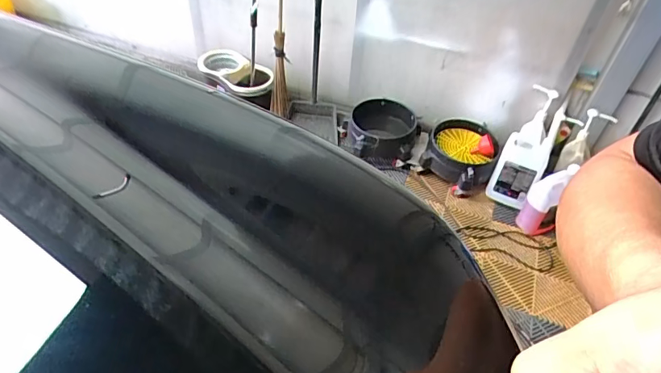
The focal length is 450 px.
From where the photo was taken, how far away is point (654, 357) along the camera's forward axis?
0.111m

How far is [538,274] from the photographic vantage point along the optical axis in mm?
1636

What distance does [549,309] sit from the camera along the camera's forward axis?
1.557 metres

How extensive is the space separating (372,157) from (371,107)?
23.7 centimetres

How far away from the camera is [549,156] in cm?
167.7

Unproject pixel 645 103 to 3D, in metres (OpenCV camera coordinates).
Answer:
(1.105, -0.290, 1.575)

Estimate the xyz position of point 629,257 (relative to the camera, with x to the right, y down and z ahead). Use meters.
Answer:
(0.136, 0.032, 0.204)

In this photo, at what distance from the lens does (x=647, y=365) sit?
4.37 inches

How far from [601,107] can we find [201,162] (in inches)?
54.90

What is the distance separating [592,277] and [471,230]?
159.5cm

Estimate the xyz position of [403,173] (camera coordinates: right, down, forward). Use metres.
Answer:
(0.322, -0.055, 1.977)

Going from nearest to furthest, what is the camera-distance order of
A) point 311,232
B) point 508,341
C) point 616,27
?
point 508,341 < point 311,232 < point 616,27

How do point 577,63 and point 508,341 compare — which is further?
point 577,63

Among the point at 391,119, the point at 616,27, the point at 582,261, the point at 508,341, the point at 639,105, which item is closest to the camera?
the point at 582,261

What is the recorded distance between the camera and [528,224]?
170.4cm

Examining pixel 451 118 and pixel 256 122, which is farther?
pixel 451 118

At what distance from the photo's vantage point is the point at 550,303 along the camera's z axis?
157.2cm

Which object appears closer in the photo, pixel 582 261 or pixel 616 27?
pixel 582 261

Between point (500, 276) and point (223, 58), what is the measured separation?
1.686m

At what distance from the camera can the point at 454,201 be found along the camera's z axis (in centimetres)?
184.6

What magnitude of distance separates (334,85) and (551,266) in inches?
58.89

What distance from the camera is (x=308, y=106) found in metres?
2.290

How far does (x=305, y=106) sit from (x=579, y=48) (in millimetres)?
1242
